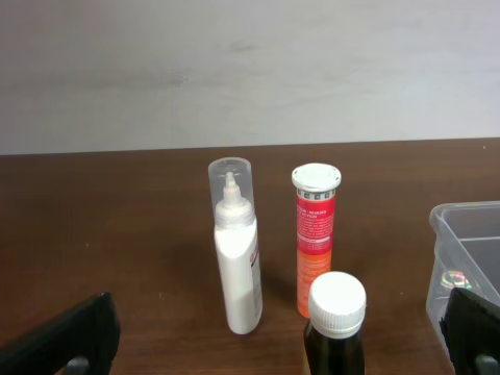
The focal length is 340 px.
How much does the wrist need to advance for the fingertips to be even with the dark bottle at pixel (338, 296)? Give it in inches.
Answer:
2.4in
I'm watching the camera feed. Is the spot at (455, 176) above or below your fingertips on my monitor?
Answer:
Above
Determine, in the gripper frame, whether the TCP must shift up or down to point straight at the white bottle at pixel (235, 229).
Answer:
Down
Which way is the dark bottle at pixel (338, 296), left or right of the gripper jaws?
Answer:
Right
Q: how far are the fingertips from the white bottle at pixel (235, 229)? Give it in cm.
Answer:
15.2cm
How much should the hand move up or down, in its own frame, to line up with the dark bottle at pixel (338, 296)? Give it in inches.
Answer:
2.2in down
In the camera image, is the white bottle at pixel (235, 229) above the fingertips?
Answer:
Yes
